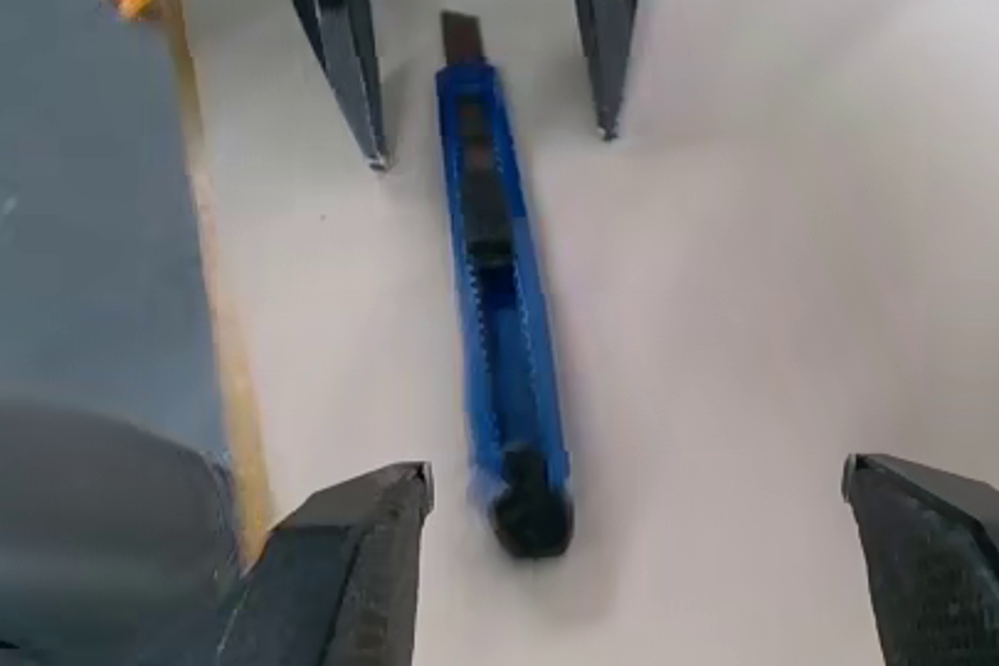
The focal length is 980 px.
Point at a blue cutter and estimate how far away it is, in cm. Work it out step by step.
Pixel: (509, 376)
Edges: (457, 288), (541, 280)
Span in the image = sqrt((541 - 457)**2 + (288 - 280)**2) = 84 px
True span ~ 1.6 cm
Depth = focal length * true span / span in the image = 980 * 1.6 / 84 = 18.7 cm
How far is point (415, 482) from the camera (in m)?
0.100
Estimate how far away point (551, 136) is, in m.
0.214
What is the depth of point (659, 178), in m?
0.205
